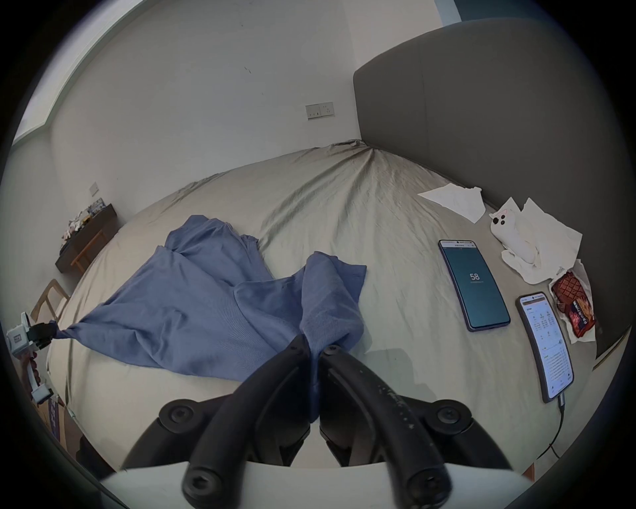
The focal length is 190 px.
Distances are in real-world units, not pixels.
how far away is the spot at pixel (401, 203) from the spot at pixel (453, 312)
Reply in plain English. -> They're about 279 millimetres apart.
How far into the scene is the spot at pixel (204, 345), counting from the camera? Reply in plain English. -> The camera is 181 millimetres from the spot at pixel (204, 345).
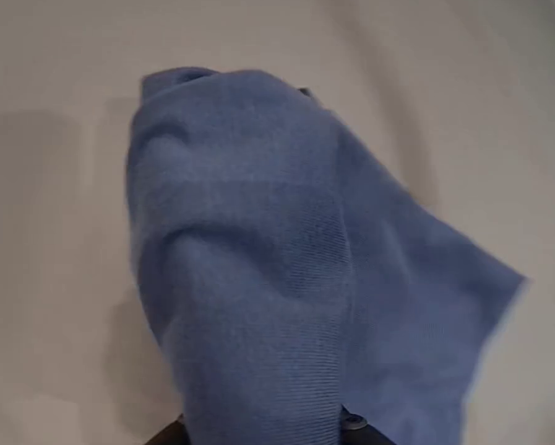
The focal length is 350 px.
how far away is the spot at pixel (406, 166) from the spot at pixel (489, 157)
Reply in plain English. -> They're about 129 millimetres apart.
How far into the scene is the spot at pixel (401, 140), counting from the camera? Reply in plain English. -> The camera is 226 millimetres from the spot at pixel (401, 140).
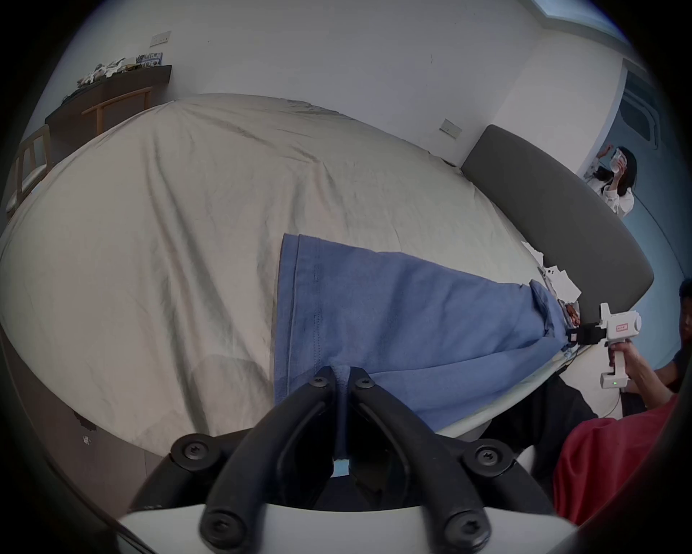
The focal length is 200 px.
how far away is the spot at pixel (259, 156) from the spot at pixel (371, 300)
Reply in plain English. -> They're about 305 millimetres apart.
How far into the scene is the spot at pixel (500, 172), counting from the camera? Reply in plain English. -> The camera is 972 millimetres from the spot at pixel (500, 172).
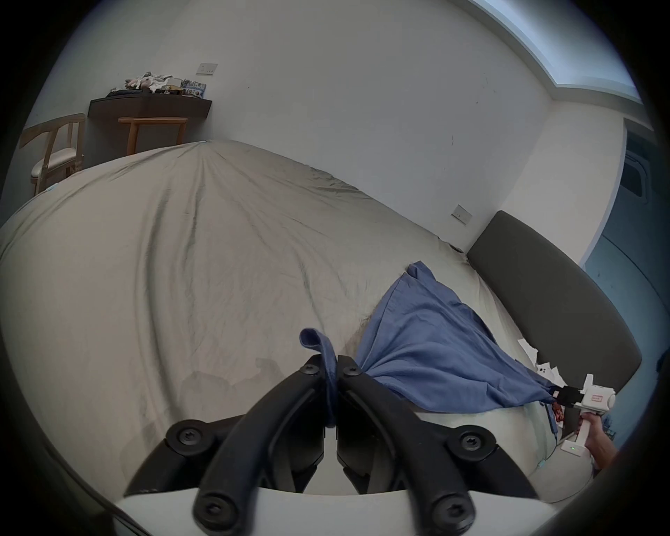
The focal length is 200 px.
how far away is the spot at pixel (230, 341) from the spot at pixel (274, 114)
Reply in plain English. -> They're about 1345 millimetres apart.
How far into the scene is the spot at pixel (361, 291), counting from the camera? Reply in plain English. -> The camera is 381 millimetres from the spot at pixel (361, 291).
